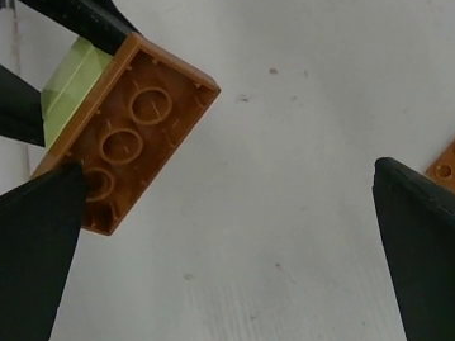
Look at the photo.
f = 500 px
- Does the TCP fall short of the pale green plastic brick after 0.06 metres along its heading?
- nope
- Left or right of the gripper: the pale green plastic brick?
- left
